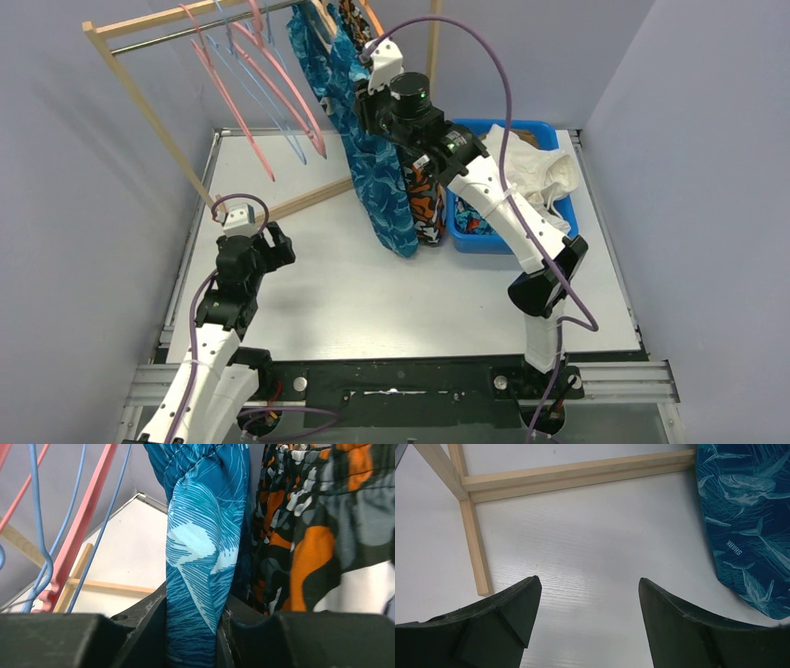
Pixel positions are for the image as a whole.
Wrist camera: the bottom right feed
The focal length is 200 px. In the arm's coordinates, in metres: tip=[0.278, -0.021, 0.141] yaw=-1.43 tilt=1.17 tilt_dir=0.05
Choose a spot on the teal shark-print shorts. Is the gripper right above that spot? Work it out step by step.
Teal shark-print shorts: pixel (744, 514)
Spot straight below the gripper: (570, 596)
Gap right in the picture ≈ 0.227 m
Gap up in the picture ≈ 0.110 m
Picture right, in the arm's axes = (cos(yaw), sin(yaw)) = (cos(-1.43), sin(-1.43)) = (0.140, -0.990)
Picture up, in the arm's axes = (-sin(yaw), cos(yaw)) = (0.990, 0.140)
Move = gap right * picture right + gap up * picture up = 0.227 * (0.140, -0.990) + 0.110 * (0.990, 0.140) = (0.141, -0.209) m
Goal = tip + move = (0.278, -0.021) + (0.141, -0.209) = (0.419, -0.230) m
Distance to move = sqrt(0.141^2 + (-0.209)^2) = 0.252 m
Lined up (within 0.02 m)? 0.252 >= 0.02, so no
